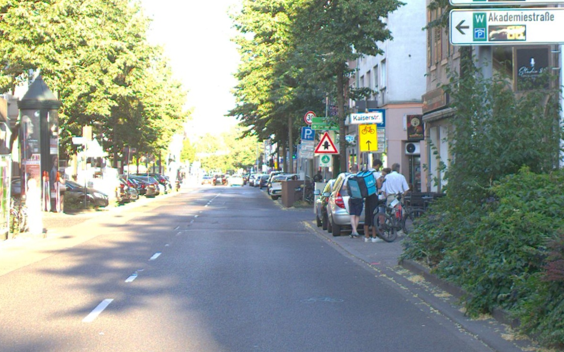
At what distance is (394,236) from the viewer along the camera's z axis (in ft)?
119

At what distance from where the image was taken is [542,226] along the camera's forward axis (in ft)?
54.7

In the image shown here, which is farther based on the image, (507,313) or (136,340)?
(507,313)

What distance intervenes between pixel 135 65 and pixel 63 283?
43.5 metres

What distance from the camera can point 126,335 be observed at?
592 inches

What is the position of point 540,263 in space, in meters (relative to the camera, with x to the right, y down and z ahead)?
(2.58, 0.87, 16.33)

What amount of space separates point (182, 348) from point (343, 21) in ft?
122

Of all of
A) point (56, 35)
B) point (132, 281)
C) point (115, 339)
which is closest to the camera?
point (115, 339)

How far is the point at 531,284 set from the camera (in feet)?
52.3

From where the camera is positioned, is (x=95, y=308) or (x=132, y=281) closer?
(x=95, y=308)

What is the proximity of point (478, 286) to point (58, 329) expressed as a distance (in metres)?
5.62

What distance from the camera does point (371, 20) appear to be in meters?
49.4

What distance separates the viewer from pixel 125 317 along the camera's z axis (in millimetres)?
16768

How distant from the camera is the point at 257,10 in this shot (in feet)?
174

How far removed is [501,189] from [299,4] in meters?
29.5

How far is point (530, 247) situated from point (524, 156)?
11.9 ft

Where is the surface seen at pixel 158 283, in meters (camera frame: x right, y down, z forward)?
(-1.65, 1.44, 21.97)

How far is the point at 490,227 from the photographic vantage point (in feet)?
63.4

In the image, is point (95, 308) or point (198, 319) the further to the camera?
point (95, 308)

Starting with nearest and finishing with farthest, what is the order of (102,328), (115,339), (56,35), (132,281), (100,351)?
1. (100,351)
2. (115,339)
3. (102,328)
4. (132,281)
5. (56,35)

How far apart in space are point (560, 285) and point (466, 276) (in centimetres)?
607

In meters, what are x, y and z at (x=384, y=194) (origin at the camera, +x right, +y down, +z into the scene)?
(2.27, 0.40, 36.13)

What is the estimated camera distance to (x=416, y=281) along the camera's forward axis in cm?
2253
